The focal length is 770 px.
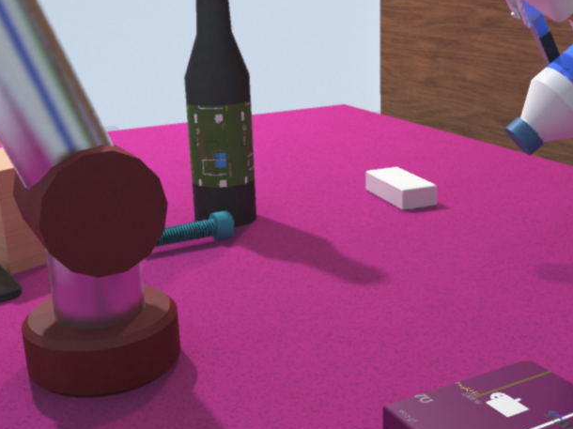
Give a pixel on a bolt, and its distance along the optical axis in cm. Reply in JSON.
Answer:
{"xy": [199, 230], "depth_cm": 67.0}

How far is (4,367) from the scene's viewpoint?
0.473 meters

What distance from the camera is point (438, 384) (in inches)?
17.18

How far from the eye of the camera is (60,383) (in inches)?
16.96

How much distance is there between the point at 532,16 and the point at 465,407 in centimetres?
34.4

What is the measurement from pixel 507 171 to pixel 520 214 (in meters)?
0.164

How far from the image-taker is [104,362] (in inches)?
16.77

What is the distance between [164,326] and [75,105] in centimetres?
13.6

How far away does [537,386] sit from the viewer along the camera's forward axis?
38.2 centimetres

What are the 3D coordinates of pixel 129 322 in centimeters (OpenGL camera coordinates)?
(-9.1, -6.3, -44.6)

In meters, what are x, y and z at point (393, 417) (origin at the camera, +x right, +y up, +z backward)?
(0.050, -0.095, -0.364)

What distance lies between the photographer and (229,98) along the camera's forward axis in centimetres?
68.5

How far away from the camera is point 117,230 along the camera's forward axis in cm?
41.8

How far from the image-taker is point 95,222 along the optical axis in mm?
410
